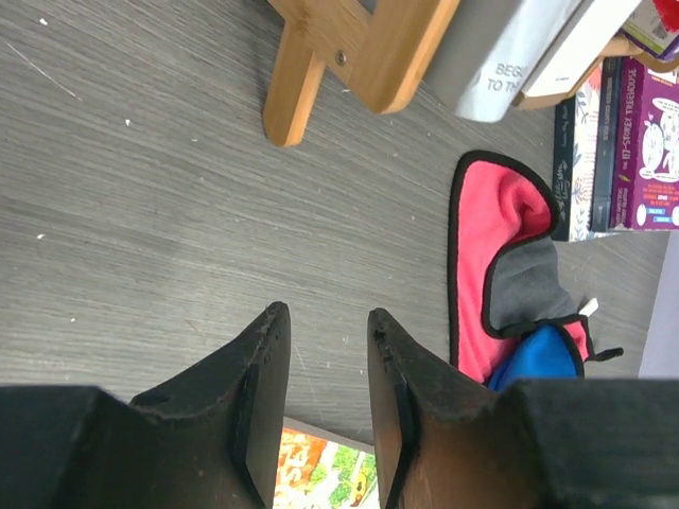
Of pixel (86, 268) and pixel (472, 209), the lower depth value goes to pixel (86, 268).
The image puts pixel (505, 448) at a depth of 3.8 cm.
Measured point to point, pixel (472, 209) and pixel (505, 448) are 40.0 cm apart.
